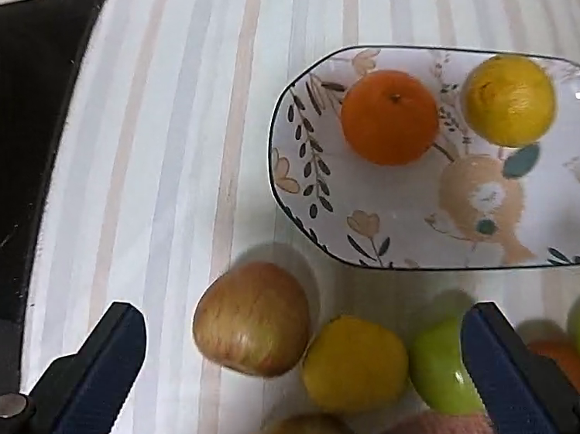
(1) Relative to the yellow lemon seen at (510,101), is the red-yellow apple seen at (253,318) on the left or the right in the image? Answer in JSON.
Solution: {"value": "left"}
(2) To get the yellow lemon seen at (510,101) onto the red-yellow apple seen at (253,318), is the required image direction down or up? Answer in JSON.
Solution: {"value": "down"}
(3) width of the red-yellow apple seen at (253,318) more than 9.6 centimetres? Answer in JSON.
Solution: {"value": false}
